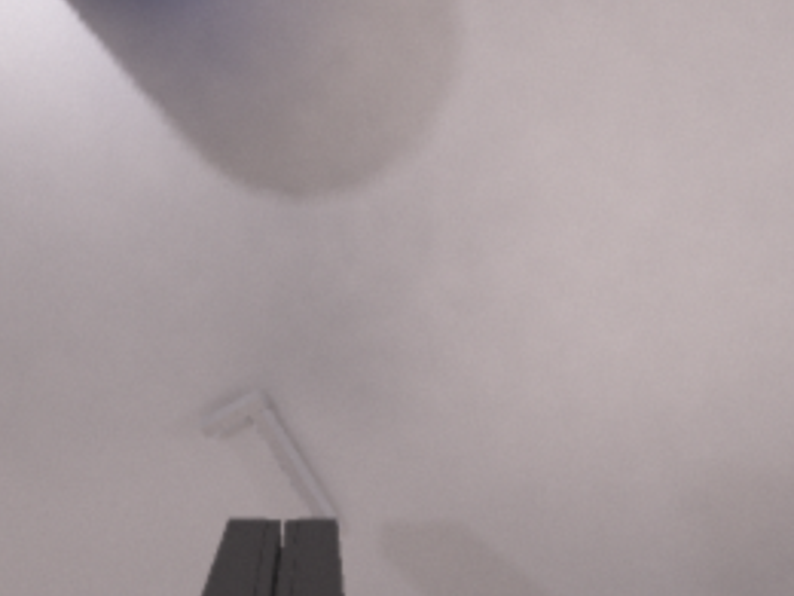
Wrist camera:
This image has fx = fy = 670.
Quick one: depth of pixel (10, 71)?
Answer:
roughly 162 mm
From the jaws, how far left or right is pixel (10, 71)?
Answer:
68 mm left
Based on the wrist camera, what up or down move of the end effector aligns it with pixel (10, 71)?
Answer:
94 mm up
